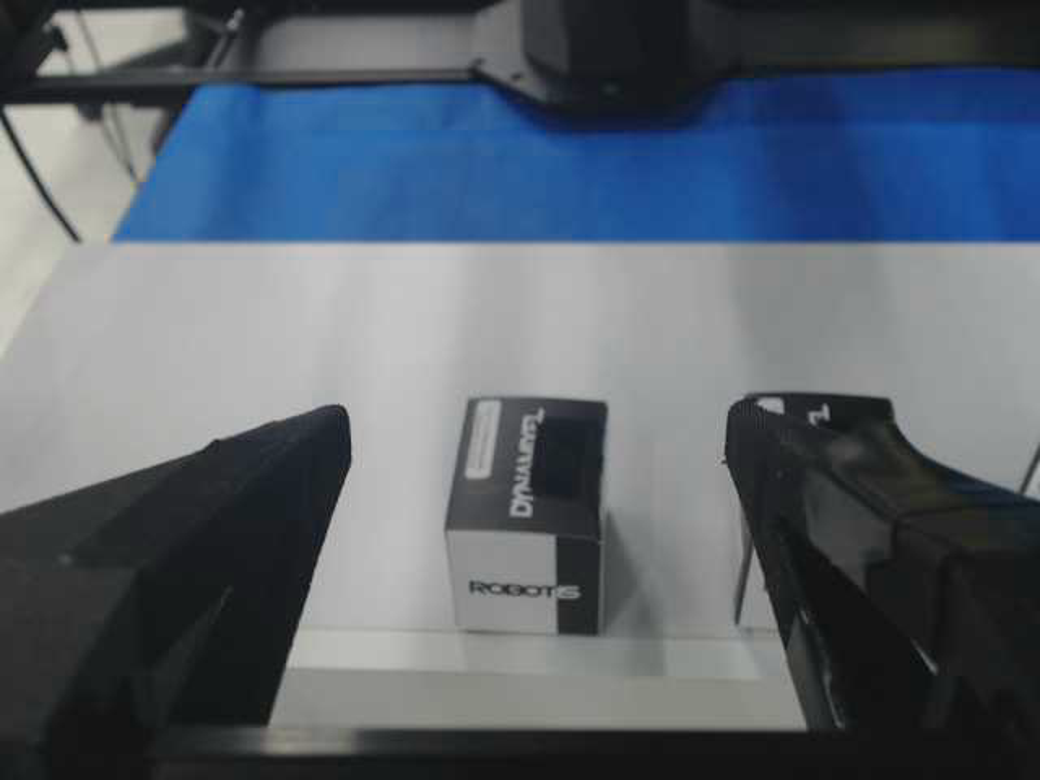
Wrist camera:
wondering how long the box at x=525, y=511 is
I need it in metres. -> 0.077
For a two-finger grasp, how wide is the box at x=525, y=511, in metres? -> 0.046
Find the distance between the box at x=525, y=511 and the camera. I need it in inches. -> 12.6
